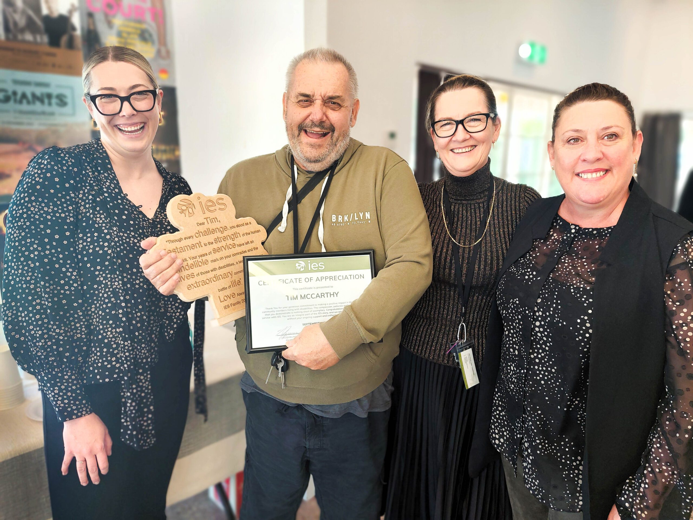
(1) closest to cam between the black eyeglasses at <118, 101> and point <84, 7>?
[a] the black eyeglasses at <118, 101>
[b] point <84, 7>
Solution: [a] the black eyeglasses at <118, 101>
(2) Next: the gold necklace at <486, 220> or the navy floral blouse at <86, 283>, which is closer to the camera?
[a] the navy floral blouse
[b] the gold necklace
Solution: [a] the navy floral blouse
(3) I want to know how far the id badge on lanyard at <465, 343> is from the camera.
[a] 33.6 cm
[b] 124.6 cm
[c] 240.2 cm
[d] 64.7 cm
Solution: [b] 124.6 cm
